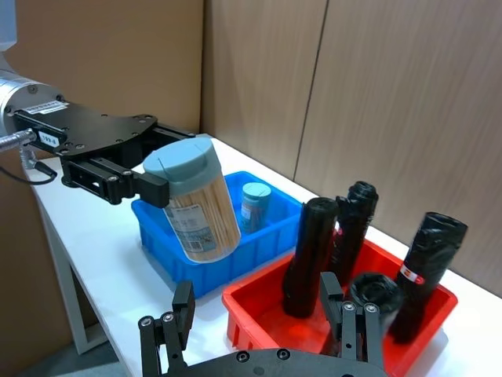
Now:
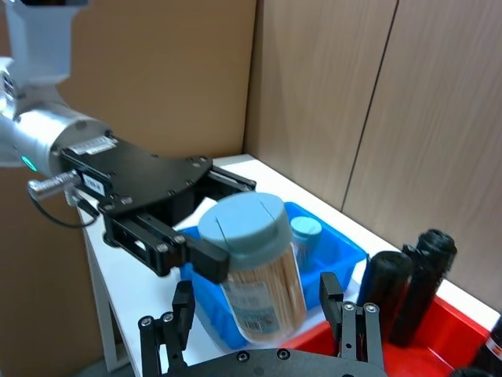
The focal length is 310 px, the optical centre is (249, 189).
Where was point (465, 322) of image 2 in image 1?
[388, 257]
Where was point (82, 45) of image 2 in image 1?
[26, 23]
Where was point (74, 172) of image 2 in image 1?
[29, 130]
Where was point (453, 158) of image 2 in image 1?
[383, 124]
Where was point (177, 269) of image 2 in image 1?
[140, 237]
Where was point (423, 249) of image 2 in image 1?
[353, 198]
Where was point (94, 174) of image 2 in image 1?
[49, 130]
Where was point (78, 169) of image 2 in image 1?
[34, 127]
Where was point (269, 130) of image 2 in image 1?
[224, 109]
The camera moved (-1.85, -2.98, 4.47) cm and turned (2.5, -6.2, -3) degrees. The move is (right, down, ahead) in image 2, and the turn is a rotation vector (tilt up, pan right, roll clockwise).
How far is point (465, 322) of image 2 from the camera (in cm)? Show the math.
Match in image 1: (388, 257)
Lens distortion: small
Without the rotation = (388, 257) rotated by (-2.5, 6.2, 3) degrees = (428, 284)
Shift in y = 284 - 322 = -38 px
Pixels from centre = 284 - 189 = 95 px
Depth = (focal length · move down - pixels from centre · move ahead) / shift = (310 · (-2.98) - 95 · 4.47) / (-38) = (-923.8 - 424.65) / (-38) = -1348.45 / (-38) = 35.5 cm
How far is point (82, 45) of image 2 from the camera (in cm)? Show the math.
Match in image 1: (26, 23)
Lens distortion: small
Without the rotation = (26, 23) rotated by (-2.5, 6.2, 3) degrees = (85, 41)
Shift in y = 41 - 45 = -4 px, too small to triangulate
Depth ≈ 60.9 cm
